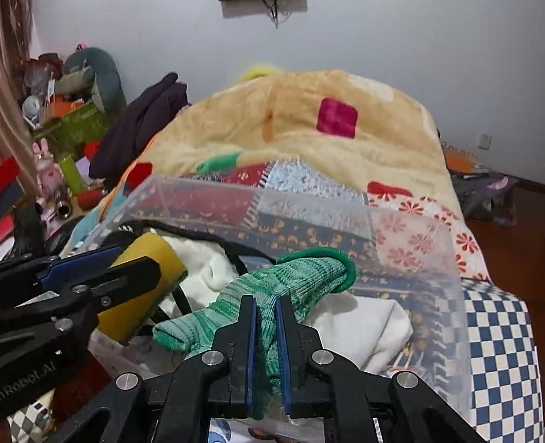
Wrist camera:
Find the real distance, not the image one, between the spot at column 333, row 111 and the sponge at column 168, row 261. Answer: roughly 514 millimetres
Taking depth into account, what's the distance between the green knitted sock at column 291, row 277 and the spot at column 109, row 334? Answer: Estimated: 103 millimetres.
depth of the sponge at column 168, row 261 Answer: The depth is 147 millimetres.
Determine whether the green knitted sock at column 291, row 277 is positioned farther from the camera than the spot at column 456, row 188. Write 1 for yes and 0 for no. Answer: 0
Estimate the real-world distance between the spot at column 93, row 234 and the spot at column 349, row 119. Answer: 532 millimetres or so.
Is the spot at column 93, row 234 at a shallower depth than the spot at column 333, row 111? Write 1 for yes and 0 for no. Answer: 1
